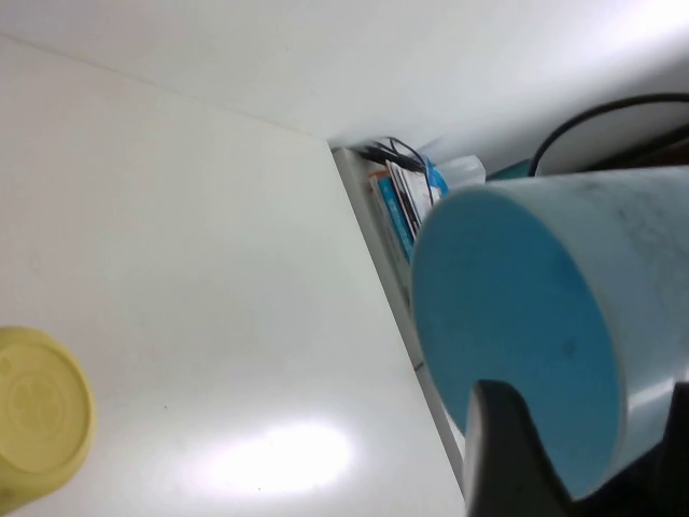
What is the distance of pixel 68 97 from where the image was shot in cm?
56.9

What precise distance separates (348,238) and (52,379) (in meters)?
0.873

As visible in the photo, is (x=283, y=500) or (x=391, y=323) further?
(x=391, y=323)

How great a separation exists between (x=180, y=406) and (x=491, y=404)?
0.478m

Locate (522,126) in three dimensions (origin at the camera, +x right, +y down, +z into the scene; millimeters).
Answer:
(432, -335, 1551)

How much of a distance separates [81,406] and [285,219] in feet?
2.162

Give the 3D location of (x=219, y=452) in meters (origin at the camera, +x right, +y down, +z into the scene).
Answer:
(-0.105, 0.160, 0.563)

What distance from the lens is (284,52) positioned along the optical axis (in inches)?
29.02

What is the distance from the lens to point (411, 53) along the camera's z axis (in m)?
0.887

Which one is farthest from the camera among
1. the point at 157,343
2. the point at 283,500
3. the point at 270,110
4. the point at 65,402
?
the point at 270,110

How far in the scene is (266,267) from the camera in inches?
30.70

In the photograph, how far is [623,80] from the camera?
4.834ft

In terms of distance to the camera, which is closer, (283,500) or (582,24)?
(283,500)

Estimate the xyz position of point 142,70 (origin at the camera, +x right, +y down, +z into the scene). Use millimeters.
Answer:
(-198, -197, 654)

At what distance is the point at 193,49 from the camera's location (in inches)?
25.63

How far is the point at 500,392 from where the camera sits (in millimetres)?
105

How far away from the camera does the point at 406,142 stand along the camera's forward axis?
4.273 ft

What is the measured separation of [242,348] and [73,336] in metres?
0.218

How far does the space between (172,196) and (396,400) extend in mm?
517

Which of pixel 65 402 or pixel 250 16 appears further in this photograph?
pixel 250 16

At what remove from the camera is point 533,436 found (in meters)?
0.088

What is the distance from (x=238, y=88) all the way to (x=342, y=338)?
0.361m

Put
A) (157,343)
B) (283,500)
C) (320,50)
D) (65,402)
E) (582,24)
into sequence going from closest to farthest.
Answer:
1. (65,402)
2. (157,343)
3. (283,500)
4. (320,50)
5. (582,24)
